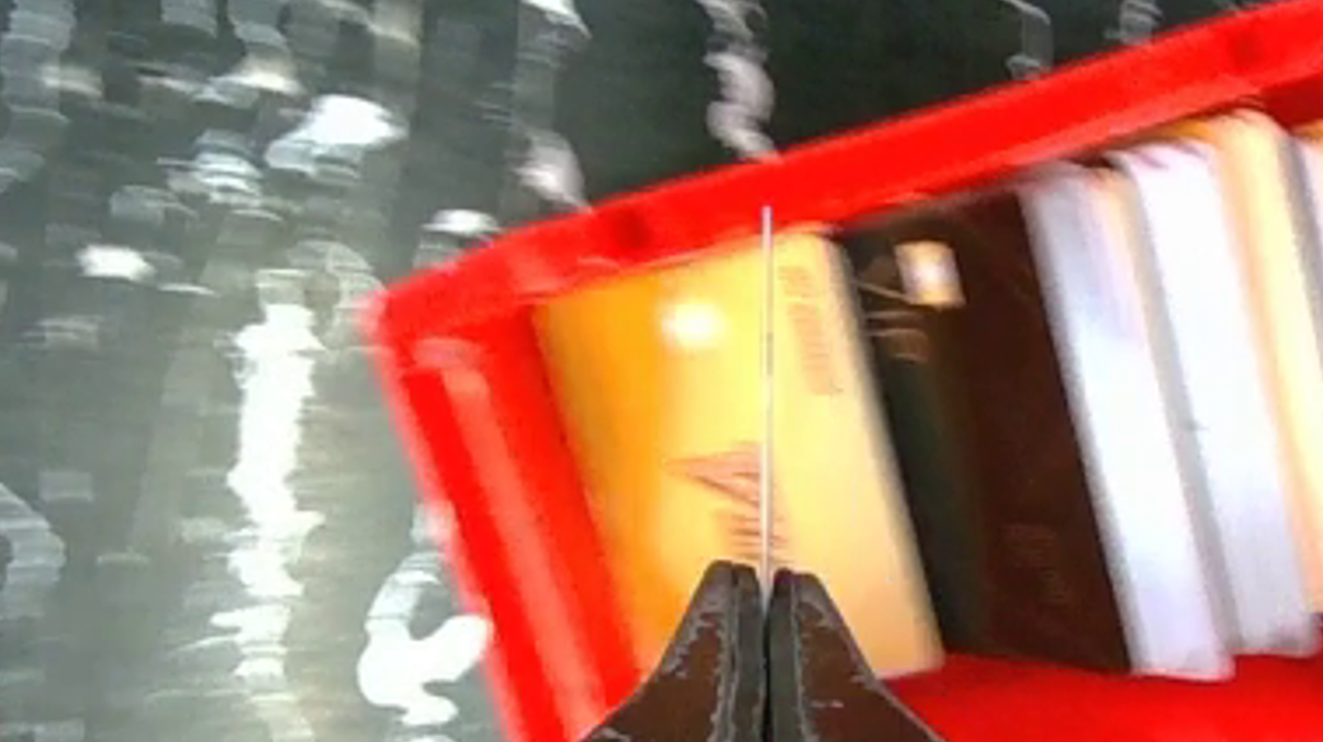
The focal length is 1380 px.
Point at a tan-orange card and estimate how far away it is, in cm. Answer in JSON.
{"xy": [659, 355], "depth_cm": 25.8}
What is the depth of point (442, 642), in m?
0.283
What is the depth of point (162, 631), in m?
0.283
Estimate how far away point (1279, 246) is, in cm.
22.0
